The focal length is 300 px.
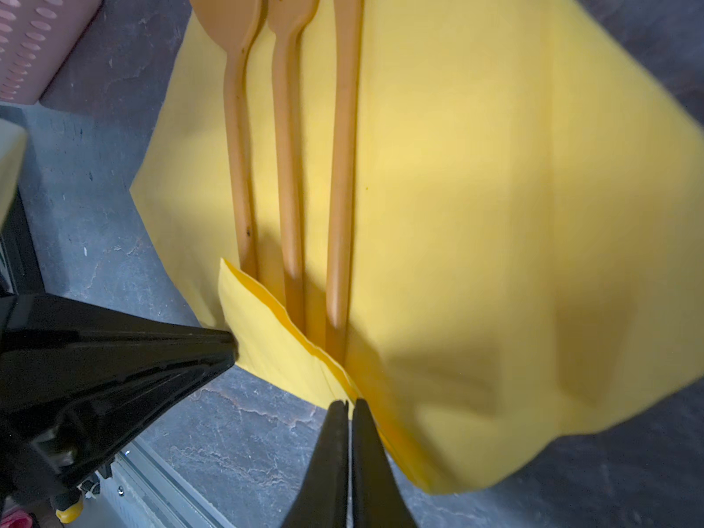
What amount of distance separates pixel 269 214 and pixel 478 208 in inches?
3.24

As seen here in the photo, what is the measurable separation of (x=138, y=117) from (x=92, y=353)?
138 millimetres

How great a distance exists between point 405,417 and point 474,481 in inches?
1.02

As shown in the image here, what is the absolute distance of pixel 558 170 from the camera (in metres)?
0.070

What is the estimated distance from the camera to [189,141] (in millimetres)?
149

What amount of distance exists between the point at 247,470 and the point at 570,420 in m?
0.168

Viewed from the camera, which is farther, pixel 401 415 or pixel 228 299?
pixel 228 299

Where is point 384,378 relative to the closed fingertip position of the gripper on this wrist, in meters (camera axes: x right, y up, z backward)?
(0.013, 0.009, -0.010)

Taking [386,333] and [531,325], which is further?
[386,333]

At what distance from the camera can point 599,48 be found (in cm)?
6.3

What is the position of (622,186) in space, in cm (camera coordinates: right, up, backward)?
(6.0, 1.6, -6.5)

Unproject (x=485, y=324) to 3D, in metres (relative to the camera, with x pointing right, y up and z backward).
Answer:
(0.038, -0.016, -0.085)

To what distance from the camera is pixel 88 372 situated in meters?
0.108

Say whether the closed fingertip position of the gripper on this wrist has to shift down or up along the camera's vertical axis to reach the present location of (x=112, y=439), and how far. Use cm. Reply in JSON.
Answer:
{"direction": "down", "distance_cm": 2.5}

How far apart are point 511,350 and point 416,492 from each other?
0.219ft

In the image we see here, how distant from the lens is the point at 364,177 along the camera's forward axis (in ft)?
0.321

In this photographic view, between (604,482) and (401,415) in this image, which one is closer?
(604,482)

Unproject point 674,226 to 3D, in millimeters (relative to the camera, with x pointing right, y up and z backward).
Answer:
(68, 7, -62)

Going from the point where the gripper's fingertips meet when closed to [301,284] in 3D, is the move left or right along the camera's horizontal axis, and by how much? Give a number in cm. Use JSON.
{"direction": "left", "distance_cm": 1.9}

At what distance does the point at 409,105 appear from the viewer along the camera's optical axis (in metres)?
0.086

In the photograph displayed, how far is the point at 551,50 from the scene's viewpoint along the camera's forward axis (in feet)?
0.219

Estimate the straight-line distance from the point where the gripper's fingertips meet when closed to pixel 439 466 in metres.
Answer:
0.035

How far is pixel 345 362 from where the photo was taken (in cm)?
11.5

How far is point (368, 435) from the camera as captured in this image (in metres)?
0.078

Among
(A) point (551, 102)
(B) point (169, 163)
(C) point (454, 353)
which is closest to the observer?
(A) point (551, 102)

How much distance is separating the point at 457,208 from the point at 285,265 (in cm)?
6.9

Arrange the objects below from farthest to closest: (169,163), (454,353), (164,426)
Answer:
(164,426), (169,163), (454,353)
